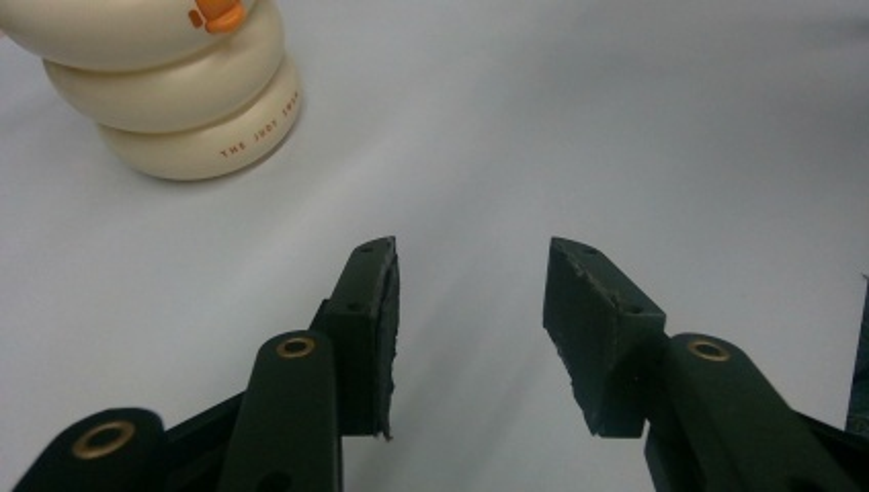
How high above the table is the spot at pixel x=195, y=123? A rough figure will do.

The spot at pixel x=195, y=123 is 4 centimeters above the table.

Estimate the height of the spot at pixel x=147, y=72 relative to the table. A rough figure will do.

Relative to the table, the height of the spot at pixel x=147, y=72 is 7 centimeters.

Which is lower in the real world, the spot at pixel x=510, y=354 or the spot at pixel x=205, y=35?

The one that's lower is the spot at pixel x=510, y=354.

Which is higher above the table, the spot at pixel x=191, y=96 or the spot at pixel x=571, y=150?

Of the spot at pixel x=191, y=96 and the spot at pixel x=571, y=150, the spot at pixel x=191, y=96 is higher.

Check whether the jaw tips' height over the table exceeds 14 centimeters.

no

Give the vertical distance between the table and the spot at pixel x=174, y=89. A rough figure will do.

The spot at pixel x=174, y=89 is 6 centimeters above the table.

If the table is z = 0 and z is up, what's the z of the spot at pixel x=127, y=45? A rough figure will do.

Relative to the table, the height of the spot at pixel x=127, y=45 is 8 centimeters.

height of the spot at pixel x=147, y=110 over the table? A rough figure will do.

Relative to the table, the height of the spot at pixel x=147, y=110 is 5 centimeters.

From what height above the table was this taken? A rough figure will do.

The lens's height over the table is 18 centimeters.

